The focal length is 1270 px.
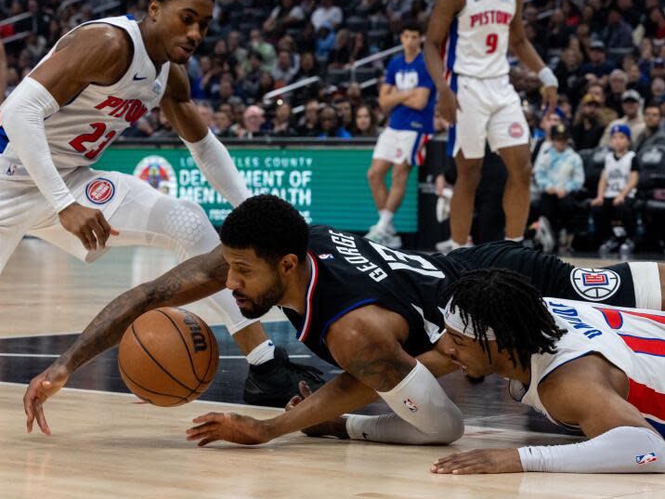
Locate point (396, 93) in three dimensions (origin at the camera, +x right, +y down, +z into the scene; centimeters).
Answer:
(64, -157, 1274)

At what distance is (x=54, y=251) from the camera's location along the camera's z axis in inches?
571

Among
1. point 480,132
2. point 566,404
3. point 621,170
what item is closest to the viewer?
point 566,404

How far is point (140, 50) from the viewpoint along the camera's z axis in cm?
497

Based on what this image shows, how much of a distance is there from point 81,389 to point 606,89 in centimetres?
1116

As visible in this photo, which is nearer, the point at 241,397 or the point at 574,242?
the point at 241,397

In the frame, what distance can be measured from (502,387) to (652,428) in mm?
1860

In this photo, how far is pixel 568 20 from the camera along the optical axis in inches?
696

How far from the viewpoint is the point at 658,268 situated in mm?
4631

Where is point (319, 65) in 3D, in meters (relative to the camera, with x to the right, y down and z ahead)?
(-0.20, -2.90, 20.03)

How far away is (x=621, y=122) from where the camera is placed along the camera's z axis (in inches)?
551

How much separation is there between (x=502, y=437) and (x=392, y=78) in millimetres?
9115

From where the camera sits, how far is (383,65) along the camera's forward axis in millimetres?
18931

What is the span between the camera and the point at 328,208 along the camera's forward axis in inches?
573

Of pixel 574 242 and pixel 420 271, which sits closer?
pixel 420 271

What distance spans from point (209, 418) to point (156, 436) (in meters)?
0.39

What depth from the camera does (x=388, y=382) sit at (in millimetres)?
3829

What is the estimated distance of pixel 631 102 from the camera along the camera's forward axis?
13890 mm

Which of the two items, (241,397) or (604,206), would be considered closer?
(241,397)

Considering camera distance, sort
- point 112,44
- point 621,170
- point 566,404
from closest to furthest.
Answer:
1. point 566,404
2. point 112,44
3. point 621,170

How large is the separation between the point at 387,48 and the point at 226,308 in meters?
14.5

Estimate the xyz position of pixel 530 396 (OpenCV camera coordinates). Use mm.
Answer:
(599, 443, 3836)

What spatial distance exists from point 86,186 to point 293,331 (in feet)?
7.69
